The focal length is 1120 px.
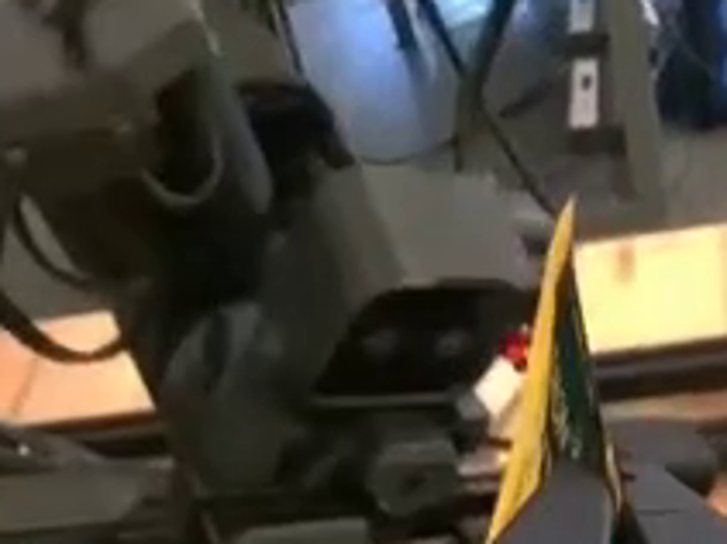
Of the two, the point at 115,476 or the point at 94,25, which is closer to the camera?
the point at 115,476

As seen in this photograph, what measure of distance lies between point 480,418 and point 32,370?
0.511 metres

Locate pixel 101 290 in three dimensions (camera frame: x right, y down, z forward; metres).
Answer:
(-0.063, 0.005, 0.290)

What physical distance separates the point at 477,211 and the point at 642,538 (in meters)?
0.163

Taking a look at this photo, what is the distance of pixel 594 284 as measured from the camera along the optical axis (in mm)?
635

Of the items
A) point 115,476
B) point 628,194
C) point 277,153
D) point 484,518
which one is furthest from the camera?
point 628,194

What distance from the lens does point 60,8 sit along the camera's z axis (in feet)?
0.883

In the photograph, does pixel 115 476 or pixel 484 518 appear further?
pixel 484 518

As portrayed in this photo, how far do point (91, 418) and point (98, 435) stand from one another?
0.021m

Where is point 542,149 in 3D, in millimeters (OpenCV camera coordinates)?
(339, -228, 2093)

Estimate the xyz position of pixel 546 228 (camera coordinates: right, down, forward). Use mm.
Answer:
(42, -10, 251)

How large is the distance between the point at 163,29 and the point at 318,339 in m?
0.076

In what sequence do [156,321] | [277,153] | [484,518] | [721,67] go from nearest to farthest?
[484,518] → [156,321] → [277,153] → [721,67]

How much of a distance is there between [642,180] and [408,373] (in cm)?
164.6

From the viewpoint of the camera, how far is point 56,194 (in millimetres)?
268

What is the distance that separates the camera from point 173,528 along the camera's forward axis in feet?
0.746

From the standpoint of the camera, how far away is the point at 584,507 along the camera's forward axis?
90 millimetres

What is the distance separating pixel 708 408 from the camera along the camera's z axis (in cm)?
52.2

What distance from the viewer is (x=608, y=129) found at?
2047 mm

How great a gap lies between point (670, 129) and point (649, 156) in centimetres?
40.3

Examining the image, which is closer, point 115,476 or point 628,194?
point 115,476

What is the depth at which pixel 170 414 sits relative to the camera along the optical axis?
28.6cm

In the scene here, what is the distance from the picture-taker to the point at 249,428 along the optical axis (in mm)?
258
